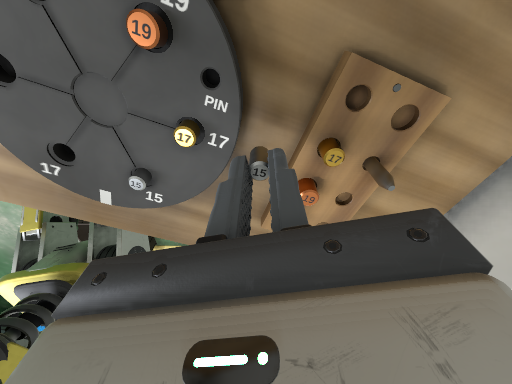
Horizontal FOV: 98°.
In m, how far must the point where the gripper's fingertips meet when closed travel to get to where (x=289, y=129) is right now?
0.07

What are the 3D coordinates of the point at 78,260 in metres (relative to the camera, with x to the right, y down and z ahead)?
(-0.437, 0.169, 0.544)

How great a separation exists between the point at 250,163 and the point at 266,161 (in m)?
0.01

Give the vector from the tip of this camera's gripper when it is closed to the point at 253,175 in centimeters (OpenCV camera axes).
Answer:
(-0.4, 0.8, -0.7)

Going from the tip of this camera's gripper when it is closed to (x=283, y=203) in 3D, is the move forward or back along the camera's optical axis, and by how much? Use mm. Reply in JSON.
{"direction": "back", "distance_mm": 56}

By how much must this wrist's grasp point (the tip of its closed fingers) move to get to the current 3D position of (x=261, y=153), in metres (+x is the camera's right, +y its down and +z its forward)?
(0.001, -0.008, -0.002)

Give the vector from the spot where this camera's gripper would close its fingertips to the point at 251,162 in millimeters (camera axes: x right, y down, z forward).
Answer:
(-6, -1, -8)

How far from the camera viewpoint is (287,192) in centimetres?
10.2

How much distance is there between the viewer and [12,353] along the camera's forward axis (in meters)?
0.38

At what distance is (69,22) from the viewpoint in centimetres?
13.7

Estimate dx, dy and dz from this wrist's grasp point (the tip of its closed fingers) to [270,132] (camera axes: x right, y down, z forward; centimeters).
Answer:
(1.1, -3.6, 5.1)

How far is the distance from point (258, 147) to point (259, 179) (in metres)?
0.03

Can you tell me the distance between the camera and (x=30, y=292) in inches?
19.95

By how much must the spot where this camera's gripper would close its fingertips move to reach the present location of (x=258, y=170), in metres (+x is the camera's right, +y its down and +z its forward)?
(-0.001, 0.005, -0.009)

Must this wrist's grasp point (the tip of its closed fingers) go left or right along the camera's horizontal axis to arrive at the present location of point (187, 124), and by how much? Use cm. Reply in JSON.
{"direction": "left", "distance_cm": 5.4}

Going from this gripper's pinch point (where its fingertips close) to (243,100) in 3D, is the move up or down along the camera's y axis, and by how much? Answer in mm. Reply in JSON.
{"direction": "up", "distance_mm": 59}

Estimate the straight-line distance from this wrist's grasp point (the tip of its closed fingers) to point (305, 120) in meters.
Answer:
0.07

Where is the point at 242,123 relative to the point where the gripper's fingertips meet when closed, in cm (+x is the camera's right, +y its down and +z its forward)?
(-1.5, -4.3, 4.6)

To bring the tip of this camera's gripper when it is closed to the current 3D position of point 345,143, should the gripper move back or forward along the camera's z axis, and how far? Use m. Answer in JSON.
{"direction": "forward", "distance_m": 0.039}
